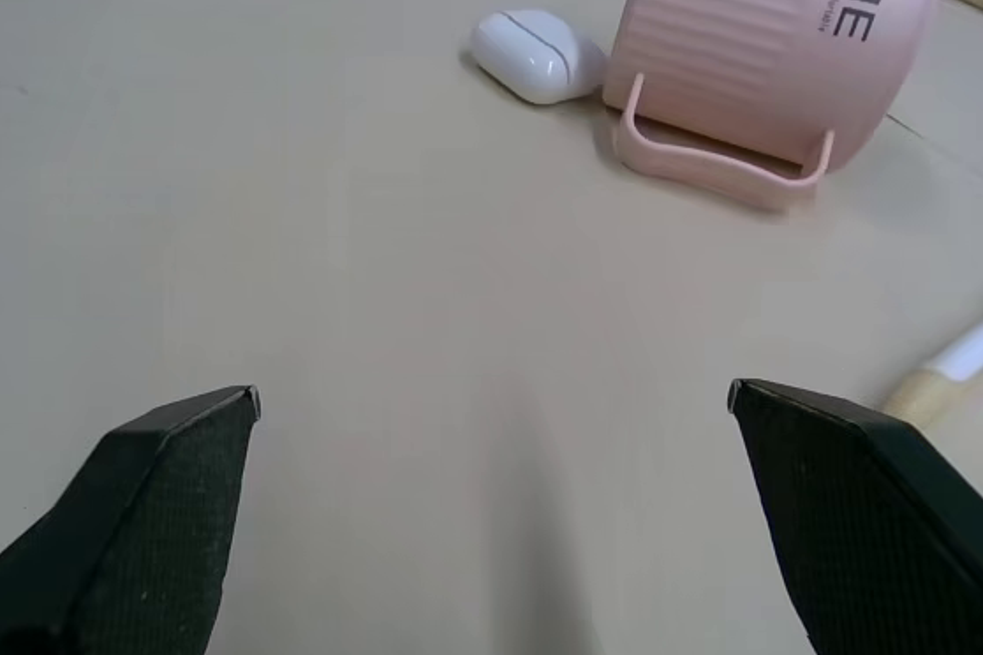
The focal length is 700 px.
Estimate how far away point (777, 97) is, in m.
0.24
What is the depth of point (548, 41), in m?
0.27
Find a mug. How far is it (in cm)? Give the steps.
Location: (761, 30)
Endpoints: (606, 76), (904, 76)
Size in the image = 904 - 606 = 298 px
Real size ≈ 9.9 cm
Distance from the camera = focal length * real size / size in the image = 700 * 9.9 / 298 = 23.3 cm
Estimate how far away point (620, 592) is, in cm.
14.7
